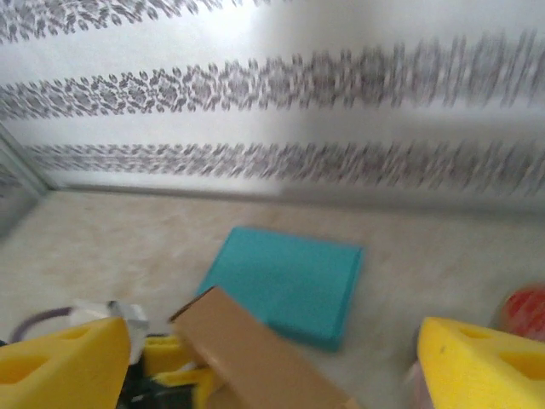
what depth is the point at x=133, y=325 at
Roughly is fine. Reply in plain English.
That's 286 mm.
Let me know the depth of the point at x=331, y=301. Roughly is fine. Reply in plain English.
Roughly 402 mm.
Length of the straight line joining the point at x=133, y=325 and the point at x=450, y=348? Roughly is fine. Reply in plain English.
roughly 272 mm
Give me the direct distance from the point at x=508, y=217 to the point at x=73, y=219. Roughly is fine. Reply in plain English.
Best guess: 767 mm.
